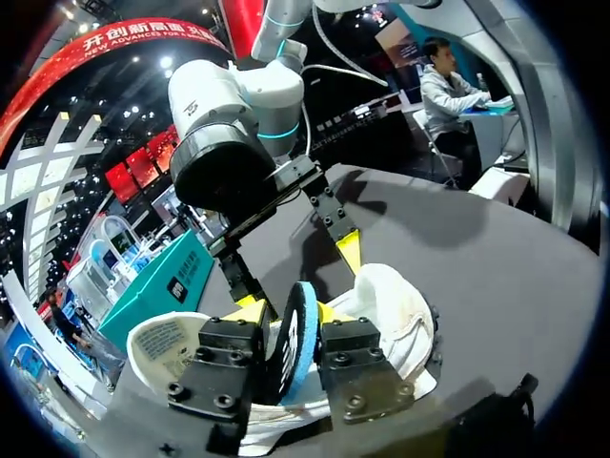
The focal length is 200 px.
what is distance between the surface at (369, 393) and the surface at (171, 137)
About 5.872 metres, straight-line.

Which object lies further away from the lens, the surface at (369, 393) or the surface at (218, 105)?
The surface at (218, 105) is deeper.

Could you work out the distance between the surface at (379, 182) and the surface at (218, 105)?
Roughly 0.430 metres.

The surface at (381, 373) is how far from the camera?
About 0.056 metres from the camera.

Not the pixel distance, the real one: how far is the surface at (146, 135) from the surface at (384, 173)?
Around 5.958 metres.

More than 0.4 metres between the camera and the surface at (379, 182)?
Yes

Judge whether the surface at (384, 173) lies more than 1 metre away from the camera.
No

